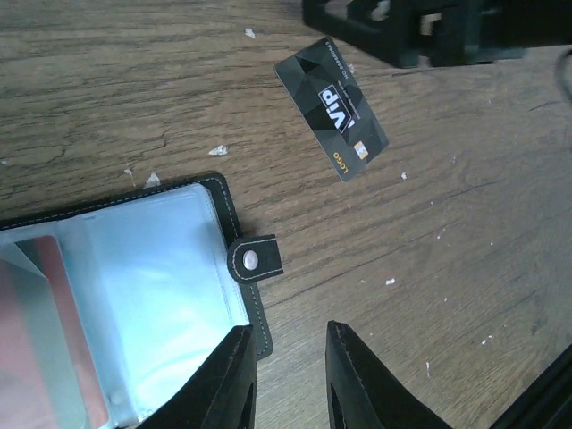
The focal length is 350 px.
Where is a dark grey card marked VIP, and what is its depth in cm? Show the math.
Pixel: (316, 78)
Edges: (300, 51), (368, 161)
Size in the image = sqrt((368 - 300)^2 + (161 - 51)^2) = 129 px
True size ≈ 8.5 cm
Depth = focal length * true size / size in the image = 350 * 8.5 / 129 = 23.1 cm
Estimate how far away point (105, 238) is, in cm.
15.2
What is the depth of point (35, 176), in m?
0.15
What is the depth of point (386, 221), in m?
0.25
